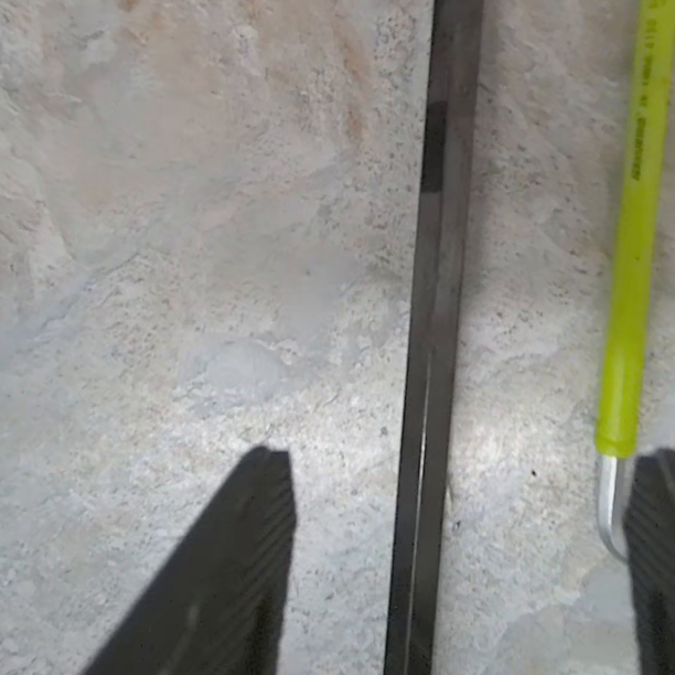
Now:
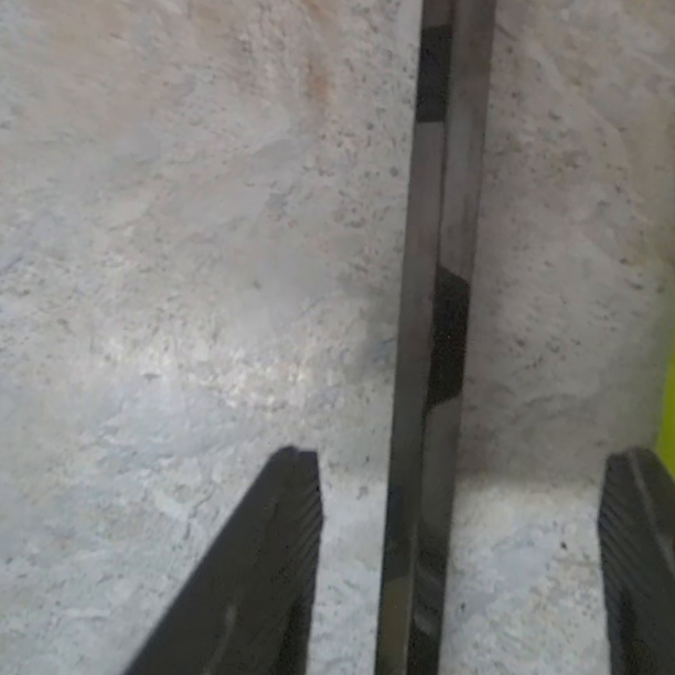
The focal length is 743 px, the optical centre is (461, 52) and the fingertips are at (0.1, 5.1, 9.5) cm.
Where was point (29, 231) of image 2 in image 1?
[145, 233]
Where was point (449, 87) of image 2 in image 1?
[445, 149]
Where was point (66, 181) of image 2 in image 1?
[174, 196]
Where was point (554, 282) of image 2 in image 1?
[523, 269]
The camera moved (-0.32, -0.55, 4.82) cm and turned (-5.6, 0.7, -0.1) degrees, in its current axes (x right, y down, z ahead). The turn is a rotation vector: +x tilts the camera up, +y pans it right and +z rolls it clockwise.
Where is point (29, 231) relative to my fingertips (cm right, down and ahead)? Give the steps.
Match in image 1: (145, 233)
Lens distortion: small
Without the rotation = (145, 233) rotated by (5.6, -0.7, 0.1) degrees = (140, 158)
Parallax in x = 140 - 29 = 111 px
Pixels from centre = 140 - 461 = -321 px
Depth = (focal length * move right - pixels from centre * move ahead) / parallax = (743 * (-0.32) - (-321) * 4.82) / 111 = (-237.76 - (-1547.22)) / 111 = 1309.46 / 111 = 11.8 cm
Right of the camera ≈ -6.9 cm
Down from the camera ≈ 2.6 cm
From the fingertips = (right, down, depth) - fingertips = (-6.9, 2.6, 11.8) - (0.1, 5.1, 9.5) = (-7.0, -2.5, 2.3) cm
Is that point where the fingertips would close? no
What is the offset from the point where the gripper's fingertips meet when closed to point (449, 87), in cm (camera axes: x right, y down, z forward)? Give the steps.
Match in image 1: (445, 149)
Lens distortion: small, but non-square pixels can throw off triangulation
Depth ≈ 10.4 cm
Right of the camera = (x - centre x) * depth / focal length = (449 - 461) * 10.4 / 743 = -0.2 cm
Down from the camera = (y - centre y) * depth / focal length = (87 - 52) * 10.4 / 743 = 0.5 cm
From the fingertips = (right, down, depth) - fingertips = (-0.2, 0.5, 10.4) - (0.1, 5.1, 9.5) = (-0.3, -4.6, 0.9) cm
Is that point where the fingertips would close? no
